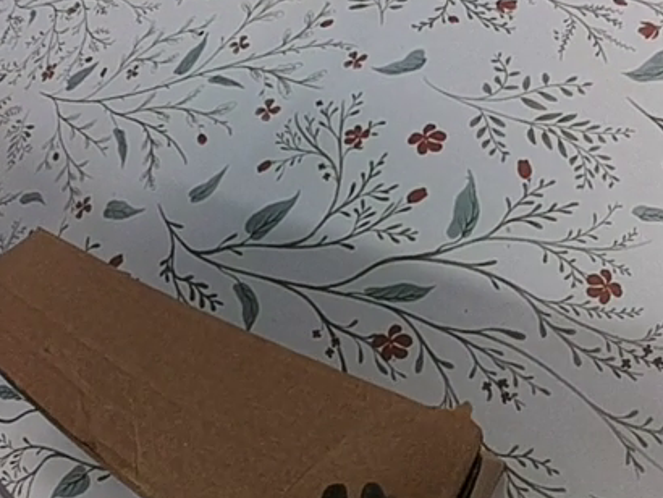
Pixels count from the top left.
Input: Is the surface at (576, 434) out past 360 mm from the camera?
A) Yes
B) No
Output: B
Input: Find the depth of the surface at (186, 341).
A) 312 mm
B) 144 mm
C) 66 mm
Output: B
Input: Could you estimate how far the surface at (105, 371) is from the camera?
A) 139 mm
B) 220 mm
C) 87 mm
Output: A
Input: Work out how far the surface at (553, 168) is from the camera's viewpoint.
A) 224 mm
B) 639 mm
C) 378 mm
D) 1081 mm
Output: A
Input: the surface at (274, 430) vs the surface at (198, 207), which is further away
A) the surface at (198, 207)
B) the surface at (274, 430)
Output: A
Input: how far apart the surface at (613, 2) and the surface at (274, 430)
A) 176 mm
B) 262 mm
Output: B
